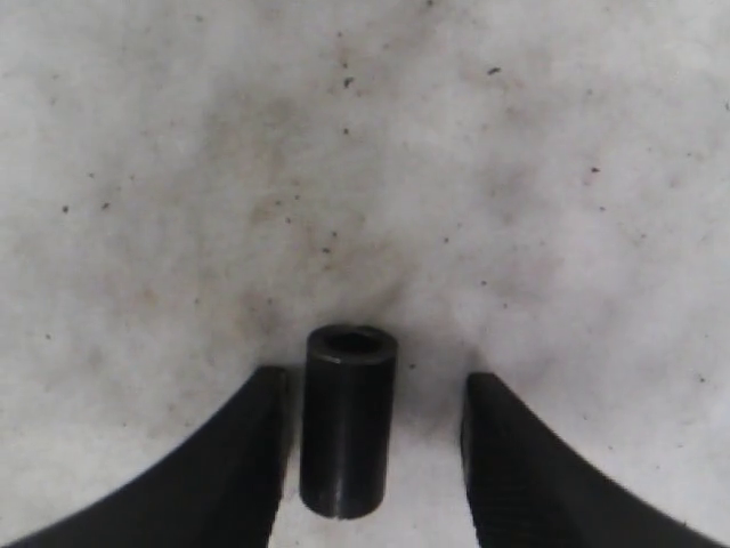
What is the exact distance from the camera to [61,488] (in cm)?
12.1

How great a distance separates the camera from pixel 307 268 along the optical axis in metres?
0.11

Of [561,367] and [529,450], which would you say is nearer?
[529,450]

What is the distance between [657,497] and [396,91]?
110mm

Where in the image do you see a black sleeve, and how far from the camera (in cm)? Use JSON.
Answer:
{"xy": [345, 426], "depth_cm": 10.0}

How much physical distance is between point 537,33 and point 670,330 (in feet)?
0.22

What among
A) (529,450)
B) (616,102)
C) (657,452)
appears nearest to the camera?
(529,450)

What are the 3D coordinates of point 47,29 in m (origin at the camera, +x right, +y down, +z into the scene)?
(-0.054, -0.038, 0.097)

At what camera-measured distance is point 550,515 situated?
70mm

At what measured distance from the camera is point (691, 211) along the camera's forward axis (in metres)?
0.11

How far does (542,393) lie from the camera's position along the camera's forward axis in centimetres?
12.2

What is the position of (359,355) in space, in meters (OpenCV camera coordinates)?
(-0.001, 0.019, 0.100)

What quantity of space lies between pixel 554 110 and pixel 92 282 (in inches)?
3.69

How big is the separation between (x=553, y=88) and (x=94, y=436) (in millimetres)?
115

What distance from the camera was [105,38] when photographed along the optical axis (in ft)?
0.32

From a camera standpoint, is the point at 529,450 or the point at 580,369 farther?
the point at 580,369

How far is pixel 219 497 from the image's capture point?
0.07 metres

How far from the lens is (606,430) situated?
0.413ft
